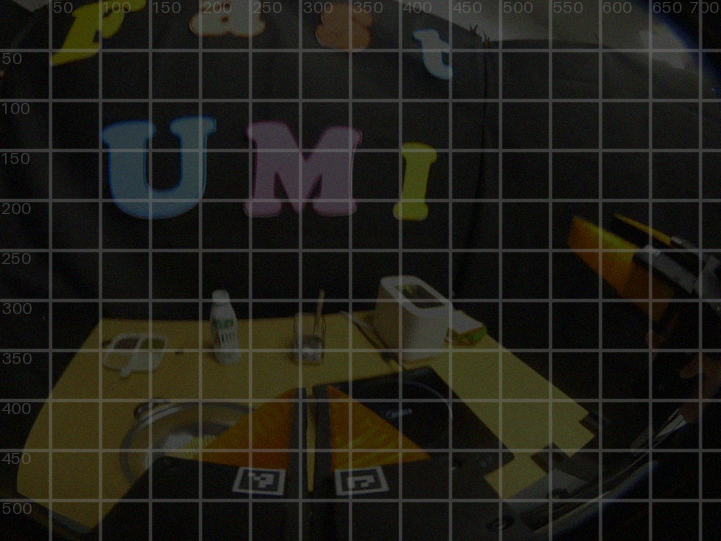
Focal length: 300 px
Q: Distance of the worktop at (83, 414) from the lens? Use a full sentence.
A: The distance from the camera to the worktop at (83, 414) comes out to 323 mm.
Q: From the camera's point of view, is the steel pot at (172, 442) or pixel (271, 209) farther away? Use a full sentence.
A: Depth comparison of pixel (271, 209) and the steel pot at (172, 442): the farther is pixel (271, 209).
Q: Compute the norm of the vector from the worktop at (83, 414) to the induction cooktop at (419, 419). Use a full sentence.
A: The worktop at (83, 414) and the induction cooktop at (419, 419) are 637 mm apart.
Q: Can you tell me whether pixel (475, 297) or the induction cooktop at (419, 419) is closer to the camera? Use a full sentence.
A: Of pixel (475, 297) and the induction cooktop at (419, 419), the one in front from the camera's view is the induction cooktop at (419, 419).
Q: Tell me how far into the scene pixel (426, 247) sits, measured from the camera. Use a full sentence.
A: From the viewpoint of this photo, pixel (426, 247) is 1091 mm away.
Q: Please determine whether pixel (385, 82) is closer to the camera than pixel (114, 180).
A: nope
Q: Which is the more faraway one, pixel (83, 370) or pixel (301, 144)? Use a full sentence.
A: Ranking pixel (83, 370) and pixel (301, 144) by depth, the farther comes out as pixel (301, 144).
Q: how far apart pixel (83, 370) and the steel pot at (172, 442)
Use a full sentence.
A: Measured point to point, pixel (83, 370) and the steel pot at (172, 442) are 370 mm apart.
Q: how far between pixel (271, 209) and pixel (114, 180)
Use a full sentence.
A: distance from pixel (271, 209) to pixel (114, 180) is roughly 461 mm
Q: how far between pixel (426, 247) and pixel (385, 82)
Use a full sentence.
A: From pixel (426, 247) to pixel (385, 82) it is 671 mm.
